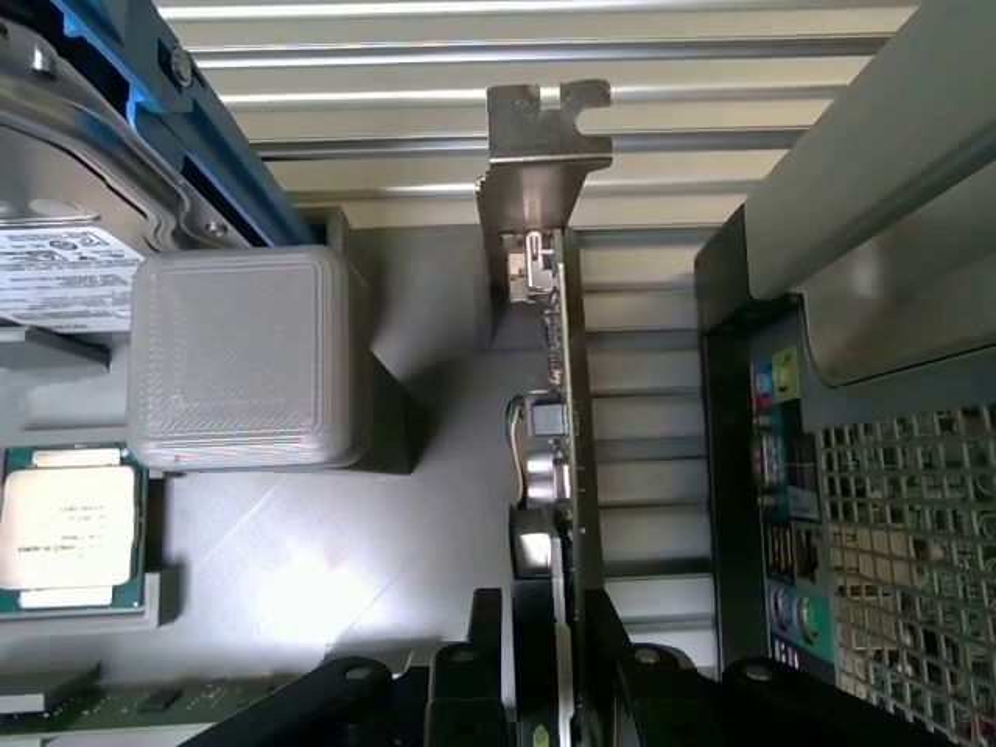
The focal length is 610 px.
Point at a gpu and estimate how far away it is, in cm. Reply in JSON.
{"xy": [571, 408], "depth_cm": 13.8}
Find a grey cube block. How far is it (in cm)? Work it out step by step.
Location: (234, 361)
Edge pixels: (248, 250), (252, 468)
Size in pixels = sqrt((252 - 248)^2 + (468 - 250)^2) = 218 px
Physical size: about 2.8 cm
Depth = focal length * physical size / size in pixels = 610 * 2.8 / 218 = 7.8 cm
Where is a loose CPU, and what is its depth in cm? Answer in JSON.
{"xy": [72, 539], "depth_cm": 19.3}
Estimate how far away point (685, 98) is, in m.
0.24
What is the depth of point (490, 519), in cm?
21.0
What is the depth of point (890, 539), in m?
0.13
